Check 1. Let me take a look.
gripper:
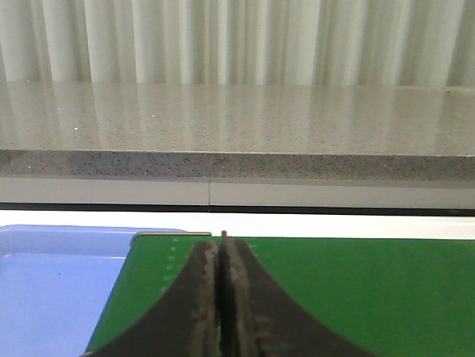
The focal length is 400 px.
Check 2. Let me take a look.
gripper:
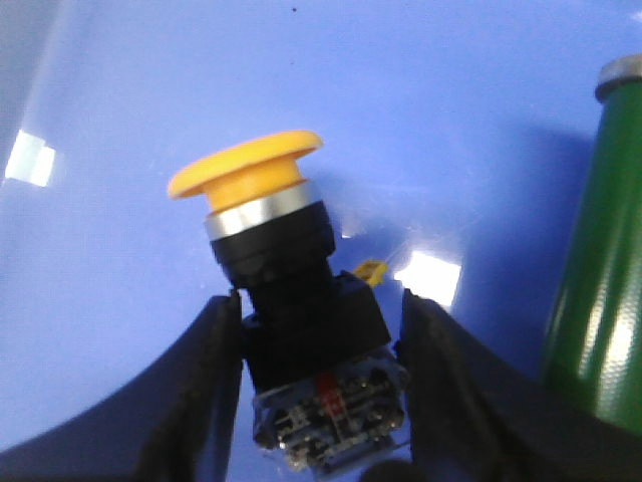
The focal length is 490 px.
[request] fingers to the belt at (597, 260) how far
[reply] 6.5 cm
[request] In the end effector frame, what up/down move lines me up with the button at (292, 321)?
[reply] up 1.6 cm
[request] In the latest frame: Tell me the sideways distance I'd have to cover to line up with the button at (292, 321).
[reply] left 0.6 cm
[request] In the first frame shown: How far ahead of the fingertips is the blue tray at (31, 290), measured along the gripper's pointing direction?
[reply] 25.3 cm
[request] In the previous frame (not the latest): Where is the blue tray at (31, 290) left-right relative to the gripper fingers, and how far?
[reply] left 18.8 cm
